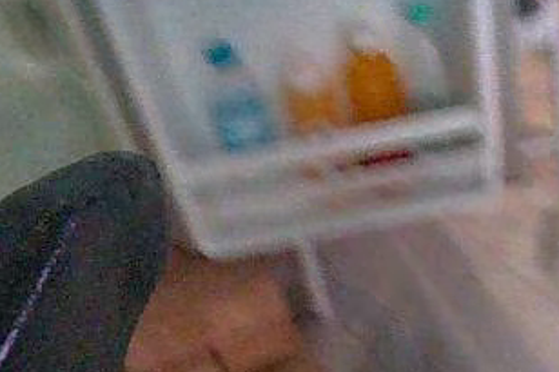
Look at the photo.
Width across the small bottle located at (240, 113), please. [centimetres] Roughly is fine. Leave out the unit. 6
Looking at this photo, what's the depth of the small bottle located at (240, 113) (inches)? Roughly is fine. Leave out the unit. 30
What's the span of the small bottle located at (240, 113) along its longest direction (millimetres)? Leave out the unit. 118
